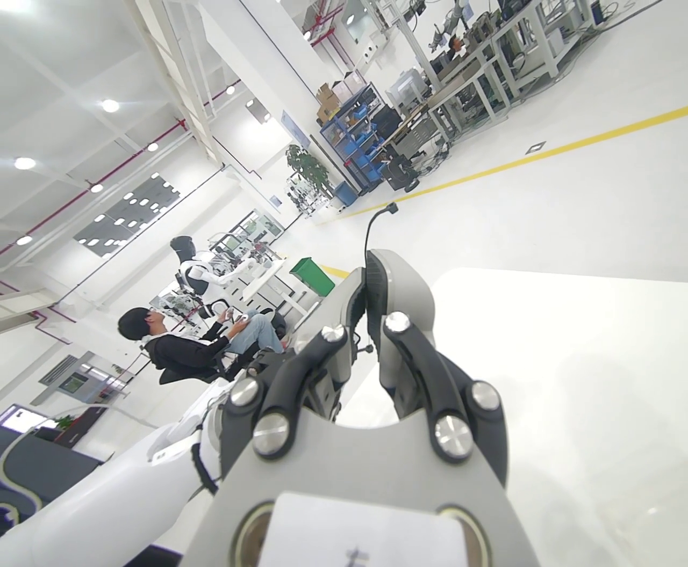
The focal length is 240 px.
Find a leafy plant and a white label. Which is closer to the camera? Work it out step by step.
Leafy plant: at (299, 160), depth ≈ 523.9 cm
White label: at (312, 530), depth ≈ 4.5 cm
Depths: 4.5 < 523.9
Closer: white label
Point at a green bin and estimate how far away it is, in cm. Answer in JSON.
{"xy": [307, 270], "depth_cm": 257.3}
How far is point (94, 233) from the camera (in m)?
4.924
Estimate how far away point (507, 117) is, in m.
2.917
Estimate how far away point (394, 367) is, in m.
0.085
